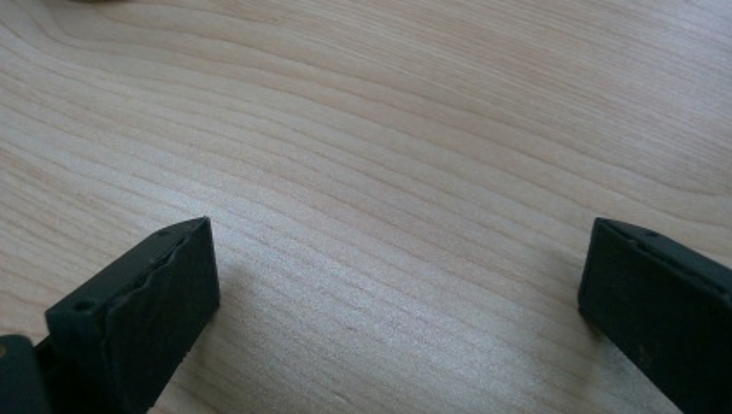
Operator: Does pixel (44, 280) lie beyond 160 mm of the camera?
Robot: nope
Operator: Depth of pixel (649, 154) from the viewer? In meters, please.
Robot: That's 0.114 m.
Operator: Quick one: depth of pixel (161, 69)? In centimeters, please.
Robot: Its depth is about 13.3 cm.
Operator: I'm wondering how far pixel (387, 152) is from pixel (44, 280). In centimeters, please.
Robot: Roughly 10.0 cm in a straight line.
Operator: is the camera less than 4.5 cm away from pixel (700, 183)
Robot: nope
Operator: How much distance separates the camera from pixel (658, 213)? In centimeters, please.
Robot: Roughly 10.5 cm.
